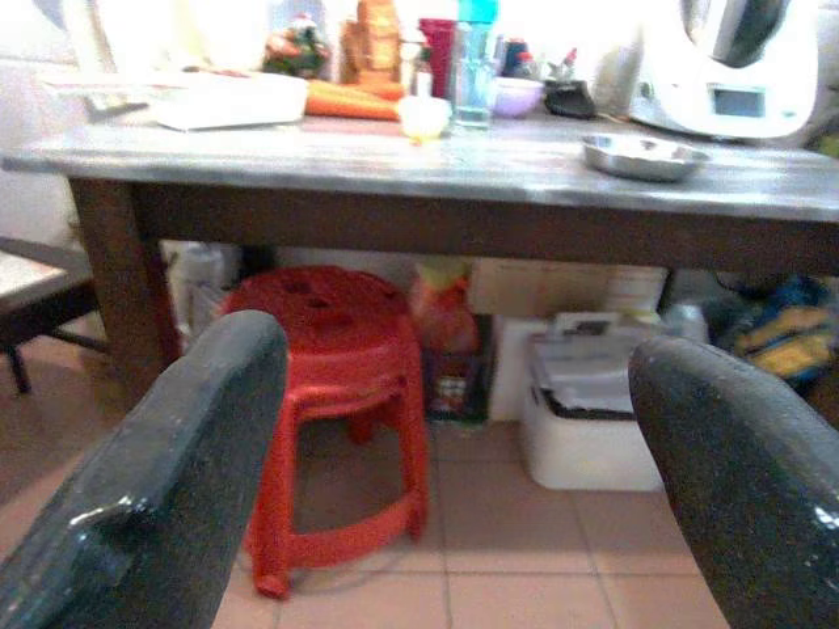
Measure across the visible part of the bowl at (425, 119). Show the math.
Real size ≈ 7.0 cm
Endpoints: (400, 119), (448, 119)
Size in pixels = 448 - 400 = 48 px
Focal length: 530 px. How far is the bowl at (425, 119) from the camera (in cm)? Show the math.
Depth = focal length · real size / size in pixels = 530 · 7.0 / 48 = 77.3 cm
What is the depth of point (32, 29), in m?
1.09
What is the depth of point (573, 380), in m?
1.03
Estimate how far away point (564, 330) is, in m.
1.16
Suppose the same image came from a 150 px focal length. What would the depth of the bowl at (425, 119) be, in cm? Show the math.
Depth = focal length · real size / size in pixels = 150 · 7.0 / 48 = 21.9 cm
